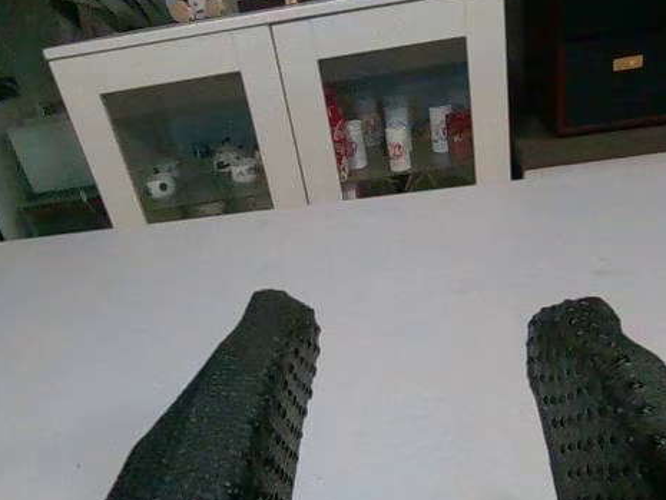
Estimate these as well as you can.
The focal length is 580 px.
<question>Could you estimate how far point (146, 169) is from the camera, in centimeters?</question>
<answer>106.8 cm</answer>
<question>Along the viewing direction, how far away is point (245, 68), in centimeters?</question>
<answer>96.4 cm</answer>
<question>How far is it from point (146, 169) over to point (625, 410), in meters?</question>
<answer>1.078 m</answer>
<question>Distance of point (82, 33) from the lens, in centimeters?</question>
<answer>132.2 cm</answer>
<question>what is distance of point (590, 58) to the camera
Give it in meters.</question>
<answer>0.928 m</answer>
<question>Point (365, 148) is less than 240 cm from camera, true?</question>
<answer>yes</answer>
